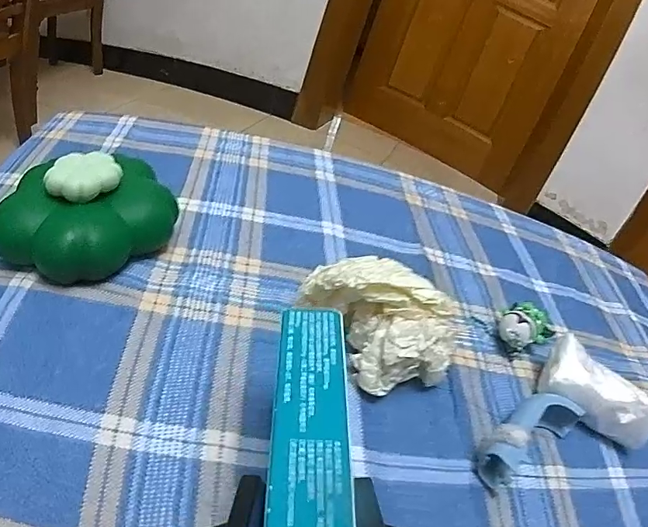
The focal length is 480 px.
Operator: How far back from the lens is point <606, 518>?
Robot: 17.6cm
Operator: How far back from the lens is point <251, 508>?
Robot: 9.3cm
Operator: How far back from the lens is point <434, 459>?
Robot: 17.9cm
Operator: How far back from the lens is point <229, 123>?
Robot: 175.2cm
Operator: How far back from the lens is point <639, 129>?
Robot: 141.0cm
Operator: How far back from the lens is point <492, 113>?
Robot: 184.3cm
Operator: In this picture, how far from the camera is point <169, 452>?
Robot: 15.2cm
